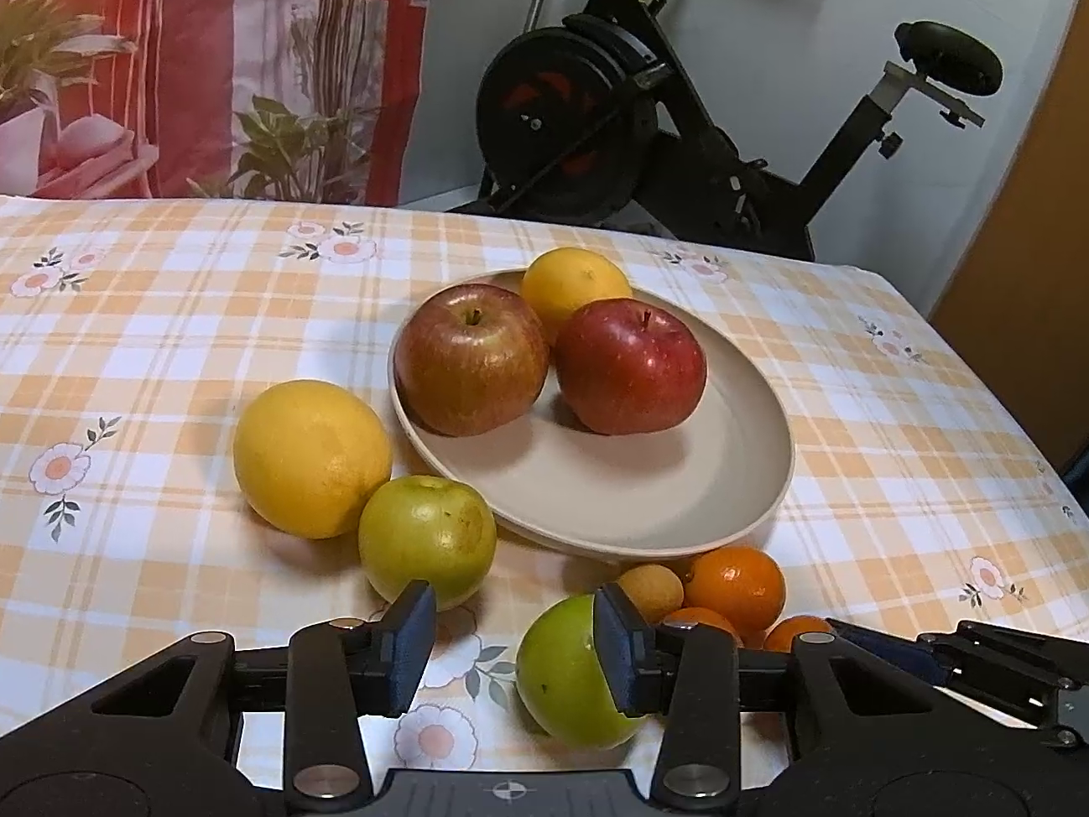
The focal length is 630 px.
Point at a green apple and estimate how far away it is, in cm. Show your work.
Pixel: (423, 525)
Endpoints: (358, 530), (494, 552)
Size in pixels = sqrt((494 - 358)^2 + (552 - 530)^2) = 138 px
Actual size: about 4.5 cm
Depth = focal length * actual size / size in pixels = 630 * 4.5 / 138 = 20.5 cm
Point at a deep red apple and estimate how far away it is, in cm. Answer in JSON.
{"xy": [628, 362], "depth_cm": 25.9}
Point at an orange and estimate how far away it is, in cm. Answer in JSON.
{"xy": [735, 582], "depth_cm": 21.8}
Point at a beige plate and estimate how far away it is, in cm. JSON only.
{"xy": [693, 487], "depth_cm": 28.5}
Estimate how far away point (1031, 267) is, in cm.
59.1
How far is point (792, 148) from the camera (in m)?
1.223
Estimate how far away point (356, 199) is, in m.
0.947
